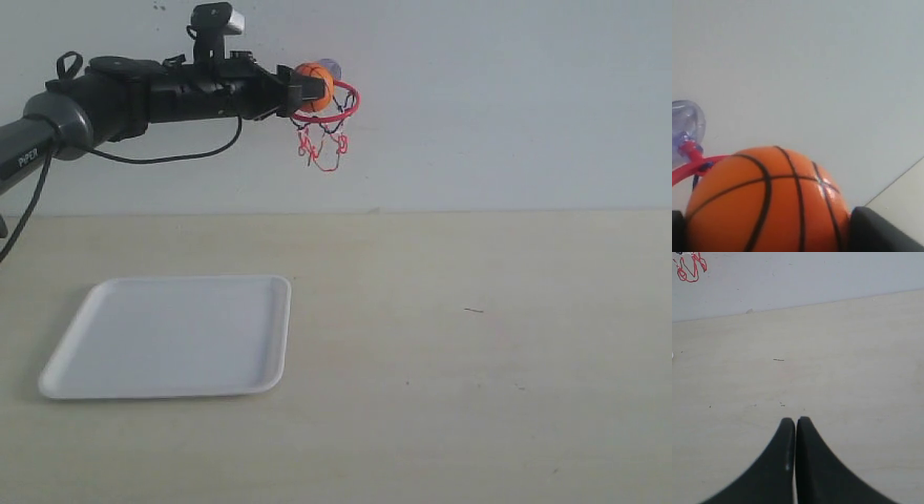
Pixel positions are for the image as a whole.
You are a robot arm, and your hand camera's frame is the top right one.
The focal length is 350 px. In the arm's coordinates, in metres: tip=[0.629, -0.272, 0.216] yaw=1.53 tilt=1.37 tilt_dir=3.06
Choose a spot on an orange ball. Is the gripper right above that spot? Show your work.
Orange ball: at (767, 232)
Spot straight below the gripper: (772, 249)
Error right in the picture ~ -0.005 m
Error up in the picture ~ -0.010 m, ignoring height (the point only appears above the landing spot because of the viewpoint)
Picture right, in the arm's axes = (cos(yaw), sin(yaw)) = (cos(1.53), sin(1.53)) = (0.041, 0.999)
Picture up, in the arm's axes = (-sin(yaw), cos(yaw)) = (-0.999, 0.041)
Move = error right * picture right + error up * picture up = -0.005 * (0.041, 0.999) + (-0.010) * (-0.999, 0.041) = (0.010, -0.005) m
New position = tip + move = (0.629, -0.272) + (0.010, -0.005) = (0.639, -0.277) m
Distance to move = sqrt(0.010**2 + (-0.005)**2) = 0.011 m
Lined up (within 0.02 m)? 0.011 < 0.02, so yes
